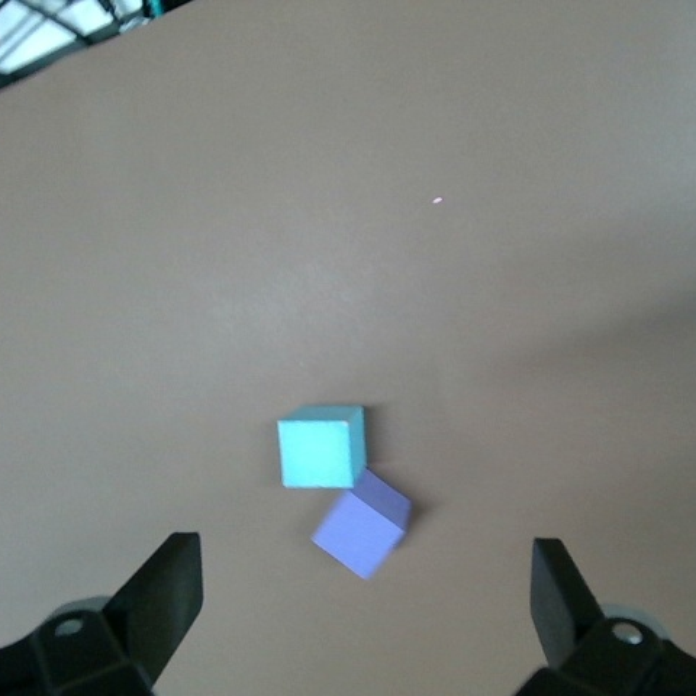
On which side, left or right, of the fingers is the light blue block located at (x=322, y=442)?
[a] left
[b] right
a
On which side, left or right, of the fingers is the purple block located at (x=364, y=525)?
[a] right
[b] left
b
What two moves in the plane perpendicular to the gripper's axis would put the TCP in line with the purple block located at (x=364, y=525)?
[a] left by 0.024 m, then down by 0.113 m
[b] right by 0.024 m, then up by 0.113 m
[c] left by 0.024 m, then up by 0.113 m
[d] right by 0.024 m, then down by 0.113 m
a
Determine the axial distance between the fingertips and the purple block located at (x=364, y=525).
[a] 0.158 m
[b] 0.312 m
b
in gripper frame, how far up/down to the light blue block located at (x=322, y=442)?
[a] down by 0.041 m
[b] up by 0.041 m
a
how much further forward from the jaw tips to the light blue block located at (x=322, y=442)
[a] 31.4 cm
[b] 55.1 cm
a
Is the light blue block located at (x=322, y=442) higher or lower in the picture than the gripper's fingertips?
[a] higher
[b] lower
a
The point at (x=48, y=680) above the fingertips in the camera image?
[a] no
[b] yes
a
